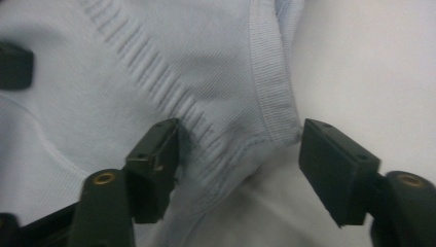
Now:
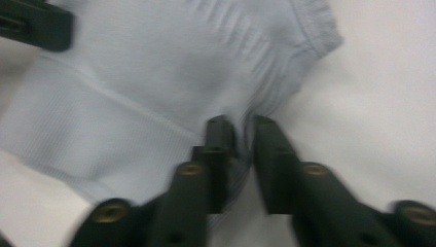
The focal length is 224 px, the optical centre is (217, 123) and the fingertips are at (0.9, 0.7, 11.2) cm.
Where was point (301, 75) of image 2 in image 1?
[255, 166]
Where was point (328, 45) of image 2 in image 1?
[286, 141]
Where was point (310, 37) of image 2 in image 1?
[269, 130]
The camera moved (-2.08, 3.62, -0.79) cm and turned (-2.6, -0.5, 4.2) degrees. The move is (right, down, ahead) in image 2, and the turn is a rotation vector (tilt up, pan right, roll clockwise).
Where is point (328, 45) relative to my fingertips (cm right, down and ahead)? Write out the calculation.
Same point in image 1: (286, 141)
Lens distortion: small
Corrected for the turn = (286, 141) rotated by (2.6, 0.5, -4.2) degrees = (289, 126)
Disparity in y = 126 - 45 = 81 px
Pixels from centre = 126 - 123 = 3 px
Depth = (focal length * move down - pixels from centre * move ahead) / disparity = (224 * 3.62 - 3 * (-0.79)) / 81 = (810.88 - (-2.37)) / 81 = 813.25 / 81 = 10.0 cm
Right of the camera = (x - centre x) * depth / focal length = (328 - 217) * 10.0 / 224 = 5.0 cm
Down from the camera = (y - centre y) * depth / focal length = (45 - 123) * 10.0 / 224 = -3.5 cm
Offset = (right, down, depth) - fingertips = (5.0, -3.5, 10.0) - (0.9, 0.7, 11.2) = (4.1, -4.2, -1.2) cm
Between the fingers? no
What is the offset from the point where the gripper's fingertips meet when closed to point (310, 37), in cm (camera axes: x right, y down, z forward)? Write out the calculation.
Same point in image 1: (269, 130)
Lens distortion: small
Corrected for the turn = (269, 130) rotated by (2.6, 0.5, -4.2) degrees = (271, 116)
Disparity in y = 116 - 37 = 79 px
Pixels from centre = 116 - 123 = -7 px
Depth = (focal length * move down - pixels from centre * move ahead) / disparity = (224 * 3.62 - (-7) * (-0.79)) / 79 = (810.88 - 5.53) / 79 = 805.35 / 79 = 10.2 cm
Right of the camera = (x - centre x) * depth / focal length = (310 - 217) * 10.2 / 224 = 4.2 cm
Down from the camera = (y - centre y) * depth / focal length = (37 - 123) * 10.2 / 224 = -3.9 cm
Offset = (right, down, depth) - fingertips = (4.2, -3.9, 10.2) - (0.9, 0.7, 11.2) = (3.3, -4.6, -1.0) cm
Between the fingers? no
